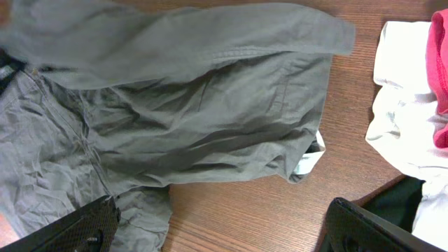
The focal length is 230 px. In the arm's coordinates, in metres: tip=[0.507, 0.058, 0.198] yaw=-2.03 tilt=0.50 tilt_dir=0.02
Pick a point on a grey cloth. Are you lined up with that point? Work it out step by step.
Grey cloth: pixel (175, 98)
Spot straight below the gripper: (259, 156)
Gap right in the picture: about -0.115 m
Gap up in the picture: about 0.074 m
Picture right, in the arm's axes = (cos(yaw), sin(yaw)) = (cos(-2.03), sin(-2.03)) = (-0.443, -0.896)
Picture up, in the arm's axes = (-sin(yaw), cos(yaw)) = (0.896, -0.443)
Move = gap right * picture right + gap up * picture up = -0.115 * (-0.443, -0.896) + 0.074 * (0.896, -0.443) = (0.117, 0.070) m
Goal = tip + move = (0.507, 0.058) + (0.117, 0.070) = (0.624, 0.128) m
Distance to move = sqrt(0.117^2 + 0.070^2) = 0.136 m
Lined up (within 0.02 m)? 0.136 >= 0.02, so no
